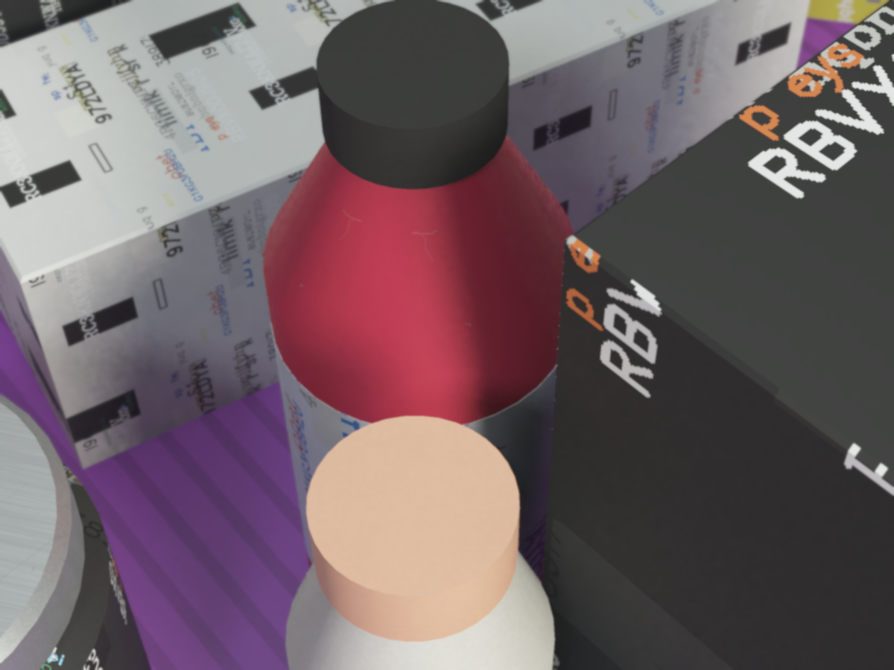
Compared with point (809, 247), point (582, 664) is farther from the lens by 3.1 in.
The bottle at pixel (419, 253) has a depth from the camera of 10.2 in.
The depth of point (144, 24) is 14.8 in.
